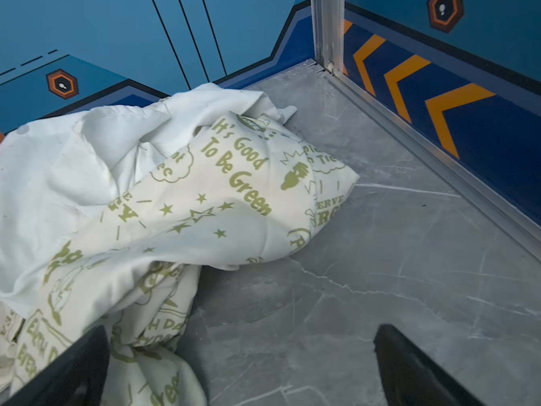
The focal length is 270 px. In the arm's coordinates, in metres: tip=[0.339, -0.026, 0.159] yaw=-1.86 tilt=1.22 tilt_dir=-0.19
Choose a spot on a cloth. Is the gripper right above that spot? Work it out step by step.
Cloth: pixel (241, 193)
Spot straight below the gripper: (293, 396)
Error right in the picture ≈ -0.011 m
Error up in the picture ≈ 0.102 m
Picture right, in the arm's axes = (cos(yaw), sin(yaw)) = (cos(-1.86), sin(-1.86)) = (-0.285, -0.958)
Picture up, in the arm's axes = (-sin(yaw), cos(yaw)) = (0.958, -0.285)
Move = error right * picture right + error up * picture up = -0.011 * (-0.285, -0.958) + 0.102 * (0.958, -0.285) = (0.101, -0.019) m
New position = tip + move = (0.339, -0.026) + (0.101, -0.019) = (0.440, -0.045) m
Length of the move = sqrt(0.101^2 + (-0.019)^2) = 0.103 m
Lined up (within 0.02 m)? 0.103 >= 0.02, so no
